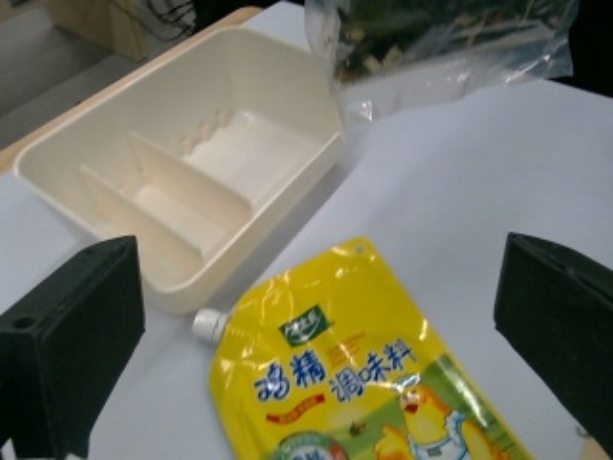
what is distance of the spot at 244,230 to the camera
a: 0.28 m b: 0.41 m
Answer: a
what is distance of the spot at 8,52 to the camera
a: 0.92 m b: 0.53 m c: 1.61 m d: 2.80 m
Answer: c
what is distance of the spot at 410,230 to the camera
a: 0.17 m b: 0.35 m
Answer: b
what is distance of the spot at 520,363 to the camera
a: 0.89 m b: 0.42 m c: 0.28 m d: 0.61 m
Answer: c
what is distance of the spot at 477,376 to the camera
a: 0.28 m b: 0.14 m
Answer: a
what is distance of the spot at 251,127 to the camera
a: 0.42 m b: 0.29 m c: 0.89 m d: 0.61 m
Answer: a
